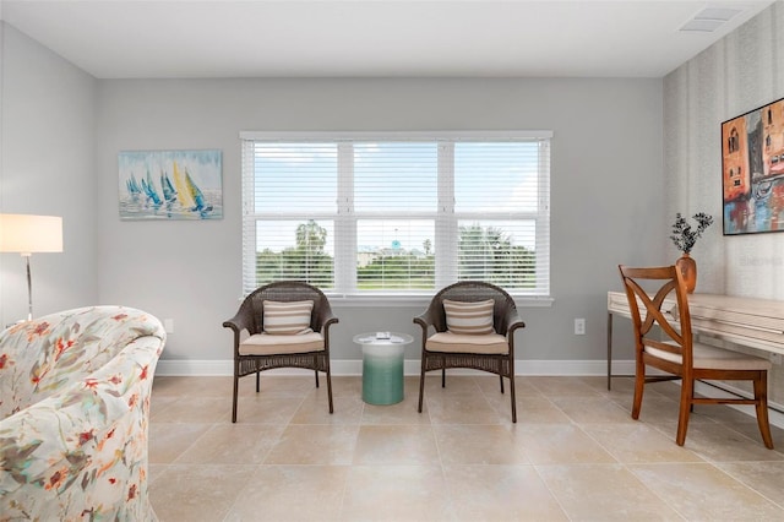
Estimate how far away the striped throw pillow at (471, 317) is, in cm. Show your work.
Opposite edges: (445, 317), (493, 317)
Physical span ~ 35.7 cm
Apparent span = 493 - 445 = 48 px
Focal length ~ 380 px
Distance = focal length * physical span / apparent span = 380 * 35.7 / 48 = 282.6 cm
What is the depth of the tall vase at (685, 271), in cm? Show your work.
Opposite edges: (680, 257), (694, 292)
Physical span ~ 25.7 cm
Apparent span = sqrt((694 - 680)**2 + (292 - 257)**2) = 38 px
Distance = focal length * physical span / apparent span = 380 * 25.7 / 38 = 257.0 cm
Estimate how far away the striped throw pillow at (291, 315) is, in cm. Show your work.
Opposite edges: (263, 317), (311, 317)
Physical span ~ 35.3 cm
Apparent span = 311 - 263 = 48 px
Distance = focal length * physical span / apparent span = 380 * 35.3 / 48 = 279.5 cm
